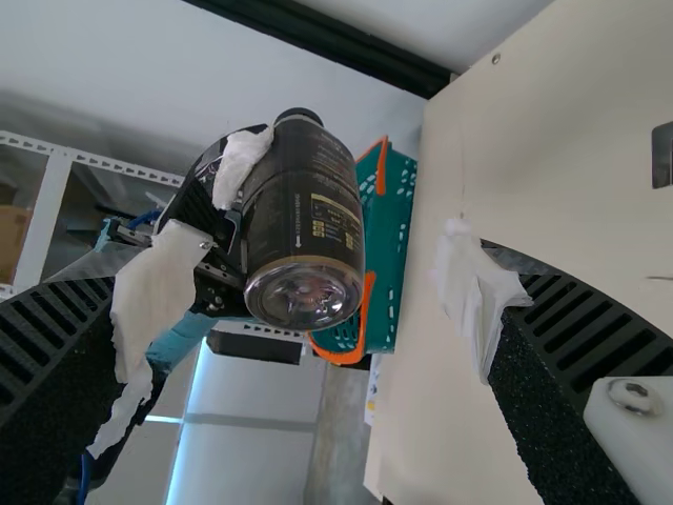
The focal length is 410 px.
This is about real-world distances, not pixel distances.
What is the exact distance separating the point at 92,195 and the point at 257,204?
4.125ft

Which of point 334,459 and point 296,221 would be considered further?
point 334,459

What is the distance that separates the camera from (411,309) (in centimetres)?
60.8

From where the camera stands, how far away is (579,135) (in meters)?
0.390

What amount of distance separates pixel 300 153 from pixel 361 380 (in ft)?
6.293

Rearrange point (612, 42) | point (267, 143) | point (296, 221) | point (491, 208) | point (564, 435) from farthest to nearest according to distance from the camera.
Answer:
point (491, 208) > point (612, 42) > point (267, 143) > point (296, 221) > point (564, 435)

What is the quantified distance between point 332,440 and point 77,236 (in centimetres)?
164.8

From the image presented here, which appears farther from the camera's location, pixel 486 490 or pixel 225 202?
pixel 486 490

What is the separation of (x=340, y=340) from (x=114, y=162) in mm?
737

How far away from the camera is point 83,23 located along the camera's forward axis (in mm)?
683

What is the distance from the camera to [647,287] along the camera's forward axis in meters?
0.308

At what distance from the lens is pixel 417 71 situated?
64.6 cm

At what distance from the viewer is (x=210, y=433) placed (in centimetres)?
226.6

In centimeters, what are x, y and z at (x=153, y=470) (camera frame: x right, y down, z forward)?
(-99.3, 117.7, 219.8)

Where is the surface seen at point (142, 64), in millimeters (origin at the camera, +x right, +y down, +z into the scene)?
(-367, -352, 769)

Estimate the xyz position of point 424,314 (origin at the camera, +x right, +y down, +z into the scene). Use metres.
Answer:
(0.121, 0.086, 0.574)

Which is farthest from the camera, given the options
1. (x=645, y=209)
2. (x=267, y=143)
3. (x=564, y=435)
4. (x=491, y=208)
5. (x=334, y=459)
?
(x=334, y=459)

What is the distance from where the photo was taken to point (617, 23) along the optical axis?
37.6cm

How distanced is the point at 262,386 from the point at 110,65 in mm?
1925

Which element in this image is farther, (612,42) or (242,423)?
(242,423)

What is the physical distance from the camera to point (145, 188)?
122.5 cm

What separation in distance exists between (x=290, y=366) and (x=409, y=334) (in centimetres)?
191.8

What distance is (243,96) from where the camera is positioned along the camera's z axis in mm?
829
